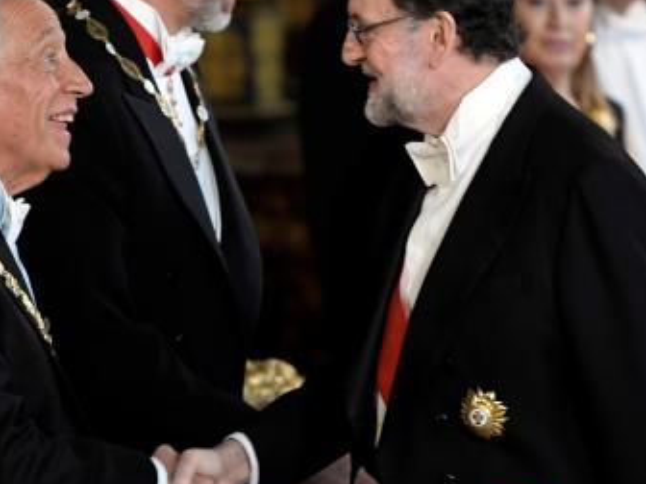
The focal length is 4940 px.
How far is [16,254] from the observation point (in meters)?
6.90

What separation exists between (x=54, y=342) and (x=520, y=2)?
7.55 feet

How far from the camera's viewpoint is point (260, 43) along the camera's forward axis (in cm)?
1639

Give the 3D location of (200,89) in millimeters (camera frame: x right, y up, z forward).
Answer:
(-205, 257, 8300)

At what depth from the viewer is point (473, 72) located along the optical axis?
268 inches

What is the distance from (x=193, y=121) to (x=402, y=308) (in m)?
1.09

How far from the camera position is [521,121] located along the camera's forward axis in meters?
6.74

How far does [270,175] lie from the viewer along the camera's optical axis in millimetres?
14237

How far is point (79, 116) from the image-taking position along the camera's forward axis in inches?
299

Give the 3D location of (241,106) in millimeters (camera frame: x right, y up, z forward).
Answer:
(-270, 448, 16317)

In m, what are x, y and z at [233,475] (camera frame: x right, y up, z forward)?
(-0.13, -0.35, 7.39)

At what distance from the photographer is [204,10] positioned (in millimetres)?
7870

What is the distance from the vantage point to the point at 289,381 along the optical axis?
9502 mm

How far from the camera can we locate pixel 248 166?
14.2m

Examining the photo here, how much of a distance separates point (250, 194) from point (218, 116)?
5.86 feet

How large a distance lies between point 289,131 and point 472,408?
30.9ft

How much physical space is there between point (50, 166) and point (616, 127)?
3.26 meters
